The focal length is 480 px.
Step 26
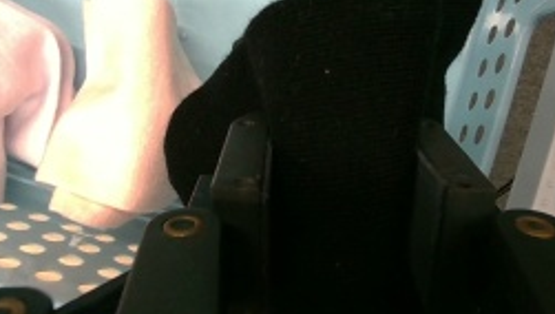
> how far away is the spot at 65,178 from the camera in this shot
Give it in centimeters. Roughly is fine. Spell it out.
seventeen centimetres
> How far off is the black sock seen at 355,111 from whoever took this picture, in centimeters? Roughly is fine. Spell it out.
eight centimetres
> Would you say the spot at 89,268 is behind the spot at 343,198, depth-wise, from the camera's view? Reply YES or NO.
YES
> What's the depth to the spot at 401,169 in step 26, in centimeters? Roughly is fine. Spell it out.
nine centimetres
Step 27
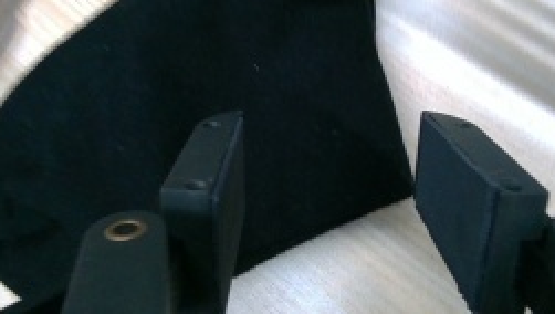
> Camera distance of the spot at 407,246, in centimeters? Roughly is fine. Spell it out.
fourteen centimetres
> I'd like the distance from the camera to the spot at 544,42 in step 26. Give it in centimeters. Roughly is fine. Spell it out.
nineteen centimetres
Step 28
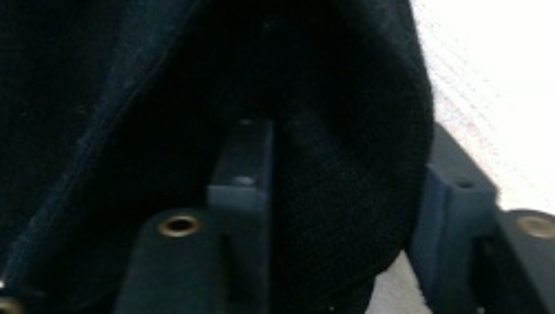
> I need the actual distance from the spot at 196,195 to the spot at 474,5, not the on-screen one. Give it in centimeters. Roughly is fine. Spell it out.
eight centimetres
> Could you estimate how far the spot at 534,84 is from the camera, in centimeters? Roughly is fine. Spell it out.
eleven centimetres
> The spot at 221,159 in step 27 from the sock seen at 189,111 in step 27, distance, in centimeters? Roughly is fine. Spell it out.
eight centimetres
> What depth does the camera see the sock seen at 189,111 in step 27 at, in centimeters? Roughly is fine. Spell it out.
fifteen centimetres
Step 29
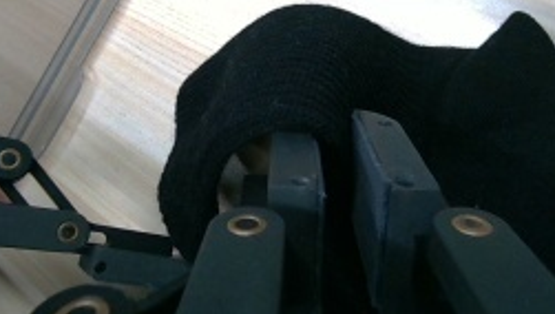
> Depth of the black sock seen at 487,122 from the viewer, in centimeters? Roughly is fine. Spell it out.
twelve centimetres
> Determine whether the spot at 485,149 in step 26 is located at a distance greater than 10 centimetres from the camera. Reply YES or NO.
YES
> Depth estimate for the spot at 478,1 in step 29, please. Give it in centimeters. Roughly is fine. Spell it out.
fourteen centimetres
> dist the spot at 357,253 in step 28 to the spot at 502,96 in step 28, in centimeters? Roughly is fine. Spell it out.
six centimetres
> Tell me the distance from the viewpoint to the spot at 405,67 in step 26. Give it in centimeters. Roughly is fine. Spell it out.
eight centimetres
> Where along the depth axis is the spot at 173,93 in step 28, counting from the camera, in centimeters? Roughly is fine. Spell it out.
nine centimetres
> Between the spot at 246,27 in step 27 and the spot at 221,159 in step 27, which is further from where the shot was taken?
the spot at 246,27 in step 27
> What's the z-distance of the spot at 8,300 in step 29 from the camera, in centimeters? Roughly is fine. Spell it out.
nineteen centimetres
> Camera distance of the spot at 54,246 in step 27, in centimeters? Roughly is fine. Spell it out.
seventeen centimetres
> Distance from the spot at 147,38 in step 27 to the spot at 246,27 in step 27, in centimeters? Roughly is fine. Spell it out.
three centimetres
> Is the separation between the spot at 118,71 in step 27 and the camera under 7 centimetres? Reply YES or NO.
NO
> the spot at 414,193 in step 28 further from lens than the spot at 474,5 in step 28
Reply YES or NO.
NO
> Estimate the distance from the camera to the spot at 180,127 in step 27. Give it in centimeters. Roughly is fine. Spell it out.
fifteen centimetres
